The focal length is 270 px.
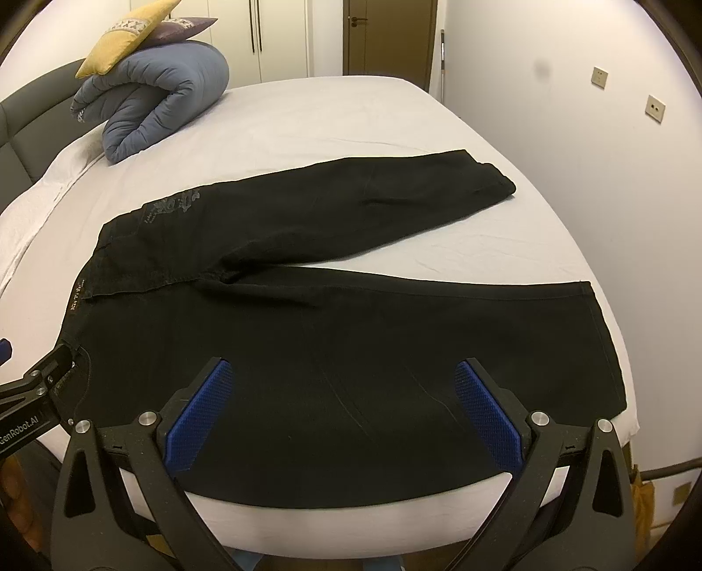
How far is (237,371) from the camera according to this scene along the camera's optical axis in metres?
0.268

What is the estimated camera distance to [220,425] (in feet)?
0.754

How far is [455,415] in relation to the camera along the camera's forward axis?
243 millimetres

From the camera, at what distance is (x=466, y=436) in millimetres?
228

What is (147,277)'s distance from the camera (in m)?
0.331

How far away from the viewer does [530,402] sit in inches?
9.63

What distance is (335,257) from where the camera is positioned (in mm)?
372

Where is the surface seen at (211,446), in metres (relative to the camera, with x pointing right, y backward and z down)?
(-0.134, -0.214, 0.156)

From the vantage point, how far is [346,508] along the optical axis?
0.625 ft

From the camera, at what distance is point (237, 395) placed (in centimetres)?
25.1
